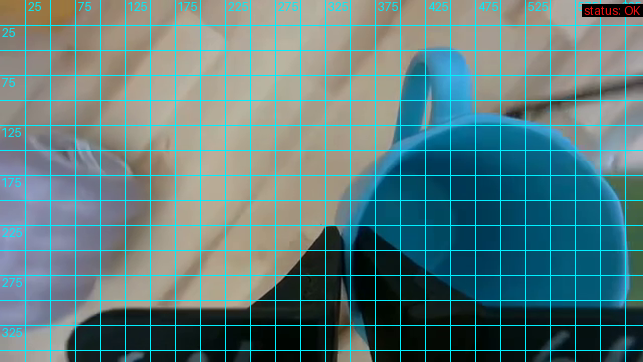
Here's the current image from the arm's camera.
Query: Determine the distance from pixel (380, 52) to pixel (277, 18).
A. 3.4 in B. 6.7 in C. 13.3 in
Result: A. 3.4 in
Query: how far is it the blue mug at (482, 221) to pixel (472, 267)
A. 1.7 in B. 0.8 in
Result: B. 0.8 in
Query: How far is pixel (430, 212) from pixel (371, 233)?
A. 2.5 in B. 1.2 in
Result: A. 2.5 in
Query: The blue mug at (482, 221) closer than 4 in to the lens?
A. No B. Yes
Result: A. No
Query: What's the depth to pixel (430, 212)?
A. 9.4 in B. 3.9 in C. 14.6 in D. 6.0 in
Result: D. 6.0 in
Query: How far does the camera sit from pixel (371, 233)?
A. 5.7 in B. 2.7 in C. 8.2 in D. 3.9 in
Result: D. 3.9 in
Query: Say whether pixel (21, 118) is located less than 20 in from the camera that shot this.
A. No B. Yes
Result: B. Yes
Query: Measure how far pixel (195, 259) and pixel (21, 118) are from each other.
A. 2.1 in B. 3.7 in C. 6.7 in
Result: C. 6.7 in
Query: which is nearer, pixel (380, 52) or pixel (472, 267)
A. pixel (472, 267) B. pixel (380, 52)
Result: A. pixel (472, 267)
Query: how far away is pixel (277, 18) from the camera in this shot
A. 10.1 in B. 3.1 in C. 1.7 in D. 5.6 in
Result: A. 10.1 in
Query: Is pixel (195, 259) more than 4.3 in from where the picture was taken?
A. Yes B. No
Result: A. Yes
